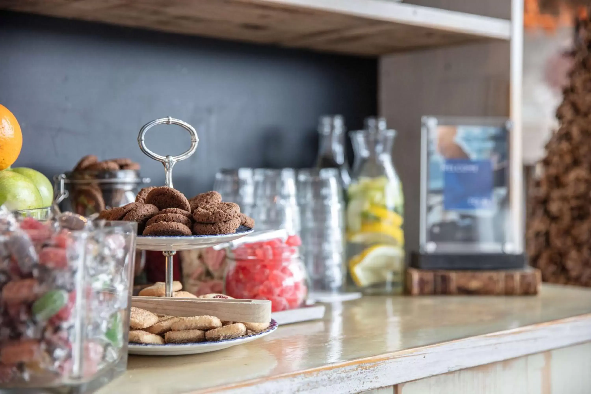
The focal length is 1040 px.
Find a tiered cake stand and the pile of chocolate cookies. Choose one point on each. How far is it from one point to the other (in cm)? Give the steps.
Tiered cake stand: at (178, 240), depth ~ 120.6 cm
Pile of chocolate cookies: at (180, 213), depth ~ 123.6 cm
Gap in the image plane ~ 3.1 cm
Depth gap = 123.6 - 120.6 = 3.0 cm
Distance = sqrt(gap in the image plane**2 + depth gap**2) = sqrt(3.1**2 + 3.0**2) = 4.3 cm
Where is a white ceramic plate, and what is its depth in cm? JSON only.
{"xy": [197, 346], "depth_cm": 119.8}
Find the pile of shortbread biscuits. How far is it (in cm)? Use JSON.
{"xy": [184, 325], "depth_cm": 121.5}
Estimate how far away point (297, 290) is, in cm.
147.5
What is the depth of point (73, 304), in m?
1.04
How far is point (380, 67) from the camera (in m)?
2.06
